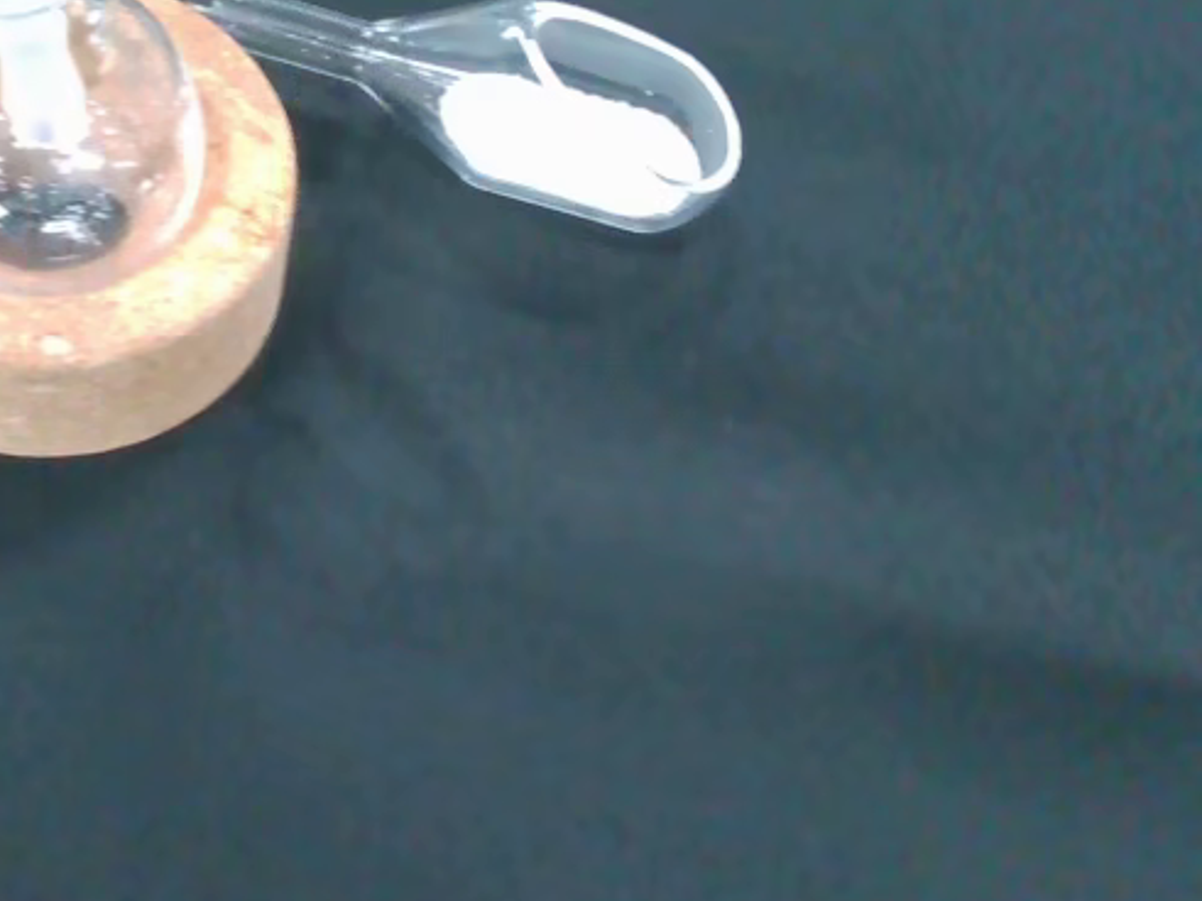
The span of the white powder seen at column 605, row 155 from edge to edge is 2.1 centimetres.
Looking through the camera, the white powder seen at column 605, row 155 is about 27.9 centimetres away.
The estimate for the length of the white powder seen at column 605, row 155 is 4.8 centimetres.
